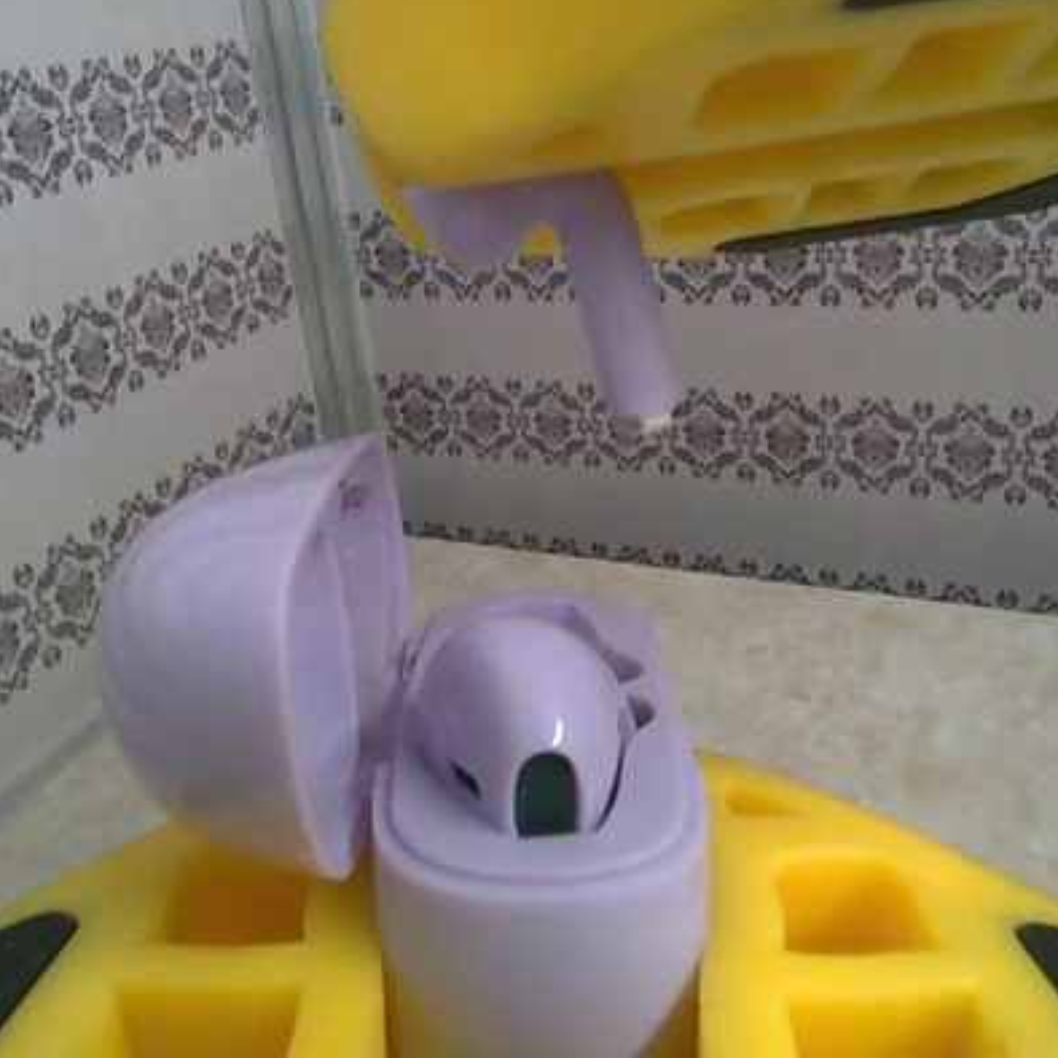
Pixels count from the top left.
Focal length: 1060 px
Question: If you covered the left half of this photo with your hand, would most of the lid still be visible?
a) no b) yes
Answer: a)

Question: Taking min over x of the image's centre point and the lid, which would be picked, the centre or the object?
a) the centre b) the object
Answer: b)

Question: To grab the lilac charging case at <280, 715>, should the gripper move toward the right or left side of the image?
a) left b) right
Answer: a)

